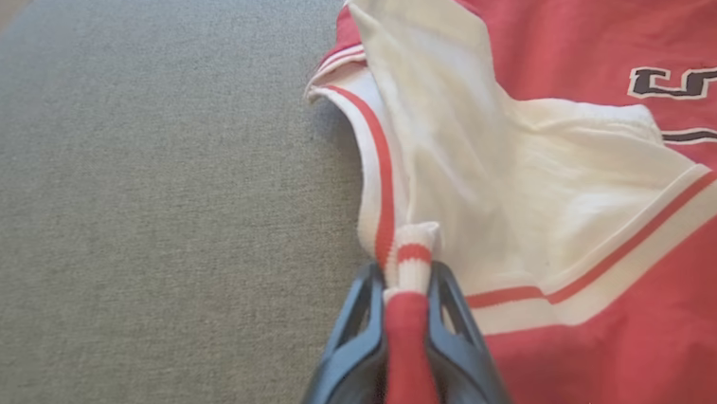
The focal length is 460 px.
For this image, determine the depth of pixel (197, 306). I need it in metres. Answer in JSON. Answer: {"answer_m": 0.160}
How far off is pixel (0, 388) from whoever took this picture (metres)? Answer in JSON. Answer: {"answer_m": 0.152}
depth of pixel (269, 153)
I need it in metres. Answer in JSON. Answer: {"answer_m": 0.198}
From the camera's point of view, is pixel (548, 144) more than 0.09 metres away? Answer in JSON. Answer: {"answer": true}
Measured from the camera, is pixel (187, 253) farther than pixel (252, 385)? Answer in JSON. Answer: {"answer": true}
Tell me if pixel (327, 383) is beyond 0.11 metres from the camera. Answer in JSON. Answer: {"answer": false}
